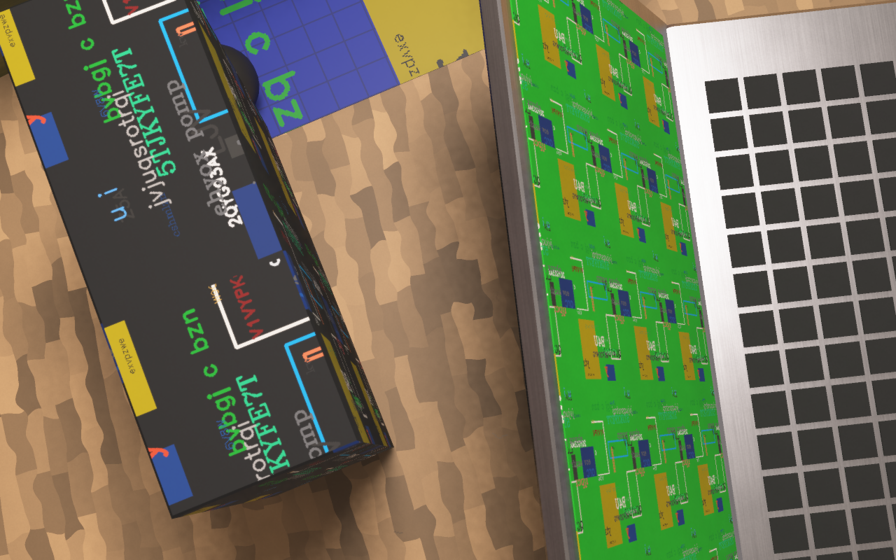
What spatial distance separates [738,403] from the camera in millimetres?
560

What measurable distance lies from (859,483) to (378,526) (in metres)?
0.22

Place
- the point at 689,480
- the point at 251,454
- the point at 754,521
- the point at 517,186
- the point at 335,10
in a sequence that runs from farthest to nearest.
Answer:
the point at 335,10
the point at 754,521
the point at 689,480
the point at 517,186
the point at 251,454

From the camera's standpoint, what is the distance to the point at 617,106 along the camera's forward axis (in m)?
0.50

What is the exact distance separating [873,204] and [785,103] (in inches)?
2.50

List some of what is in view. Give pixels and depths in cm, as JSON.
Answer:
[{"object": "box", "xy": [190, 250], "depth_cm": 36.8}]

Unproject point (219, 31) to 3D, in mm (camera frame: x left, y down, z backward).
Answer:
(114, -124, -599)

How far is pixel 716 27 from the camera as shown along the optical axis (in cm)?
58.7

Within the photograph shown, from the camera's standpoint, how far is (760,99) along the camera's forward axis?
58.0 centimetres

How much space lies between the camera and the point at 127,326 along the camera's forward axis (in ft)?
1.20

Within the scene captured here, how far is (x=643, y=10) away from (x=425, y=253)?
153 mm

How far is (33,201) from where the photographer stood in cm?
58.8

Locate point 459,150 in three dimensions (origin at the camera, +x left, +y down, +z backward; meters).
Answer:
(-0.006, -0.064, -0.591)

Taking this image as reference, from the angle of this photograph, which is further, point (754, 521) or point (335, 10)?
point (335, 10)

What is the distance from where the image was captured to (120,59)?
0.38 metres

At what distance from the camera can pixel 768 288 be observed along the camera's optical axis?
1.860ft

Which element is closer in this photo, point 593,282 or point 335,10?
point 593,282

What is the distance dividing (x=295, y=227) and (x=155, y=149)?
11.0 cm
